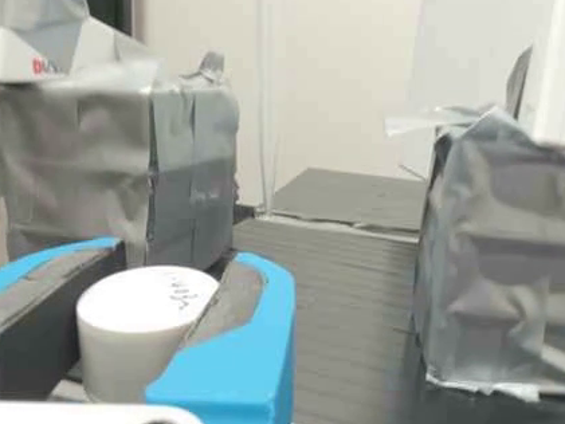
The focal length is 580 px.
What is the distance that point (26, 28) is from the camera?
304 millimetres

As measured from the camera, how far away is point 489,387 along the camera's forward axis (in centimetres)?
25.4

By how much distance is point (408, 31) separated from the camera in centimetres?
103.9

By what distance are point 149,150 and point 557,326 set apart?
0.207 m

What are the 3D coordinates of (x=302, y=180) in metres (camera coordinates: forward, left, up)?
(0.693, -0.024, 0.038)

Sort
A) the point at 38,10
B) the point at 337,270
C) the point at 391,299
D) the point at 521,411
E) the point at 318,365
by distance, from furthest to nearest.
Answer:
the point at 337,270 > the point at 391,299 > the point at 38,10 > the point at 318,365 > the point at 521,411

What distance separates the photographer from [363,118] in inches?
43.47

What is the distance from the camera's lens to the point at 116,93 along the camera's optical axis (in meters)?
0.293

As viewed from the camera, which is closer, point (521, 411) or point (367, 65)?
point (521, 411)

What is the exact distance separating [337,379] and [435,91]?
29.0cm

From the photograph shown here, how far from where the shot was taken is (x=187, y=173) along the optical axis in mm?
332

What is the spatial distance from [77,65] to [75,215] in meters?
0.084

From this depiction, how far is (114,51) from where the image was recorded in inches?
14.34

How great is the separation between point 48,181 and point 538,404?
261 mm

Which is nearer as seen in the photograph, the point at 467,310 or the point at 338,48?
the point at 467,310

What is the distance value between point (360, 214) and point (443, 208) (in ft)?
1.017

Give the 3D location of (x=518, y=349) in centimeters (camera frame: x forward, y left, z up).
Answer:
(25.1, -10.5, -6.1)

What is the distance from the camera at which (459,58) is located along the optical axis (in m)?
0.426

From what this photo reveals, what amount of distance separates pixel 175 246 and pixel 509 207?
0.183 metres

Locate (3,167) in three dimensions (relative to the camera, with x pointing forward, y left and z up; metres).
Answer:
(0.331, 0.146, 0.024)

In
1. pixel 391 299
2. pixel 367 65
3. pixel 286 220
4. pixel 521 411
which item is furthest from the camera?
pixel 367 65

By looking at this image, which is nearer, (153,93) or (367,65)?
(153,93)

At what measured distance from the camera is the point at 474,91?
0.391 meters
